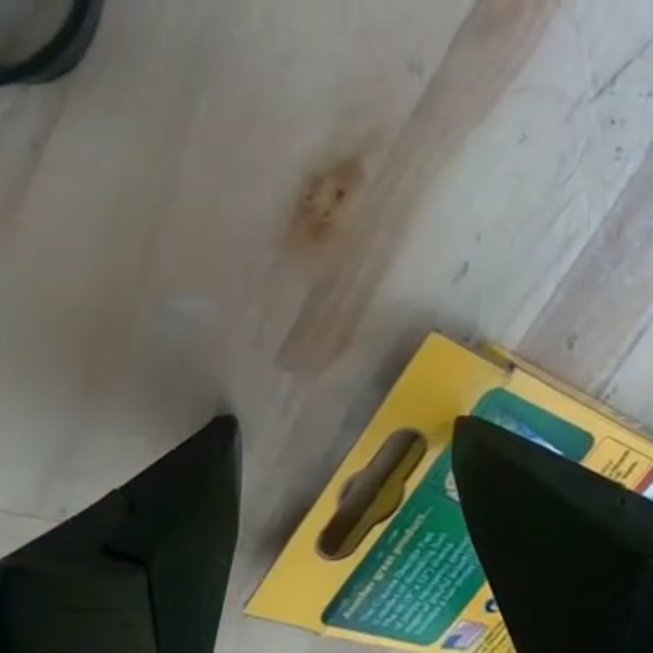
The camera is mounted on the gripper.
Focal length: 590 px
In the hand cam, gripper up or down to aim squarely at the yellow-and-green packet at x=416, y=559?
down

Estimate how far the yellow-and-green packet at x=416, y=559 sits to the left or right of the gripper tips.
15 mm to the right

